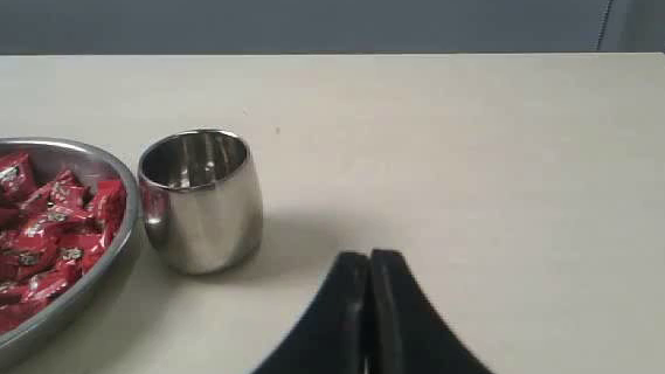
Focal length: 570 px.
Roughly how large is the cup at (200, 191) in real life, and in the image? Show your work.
Physical size ≈ 9.3 cm
Endpoints: (192, 131), (212, 274)
Size in pixels = √((212 - 192)² + (274 - 131)²) = 144 px
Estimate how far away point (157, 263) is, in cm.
38.5
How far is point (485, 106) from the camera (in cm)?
57.8
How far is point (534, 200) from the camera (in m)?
0.45
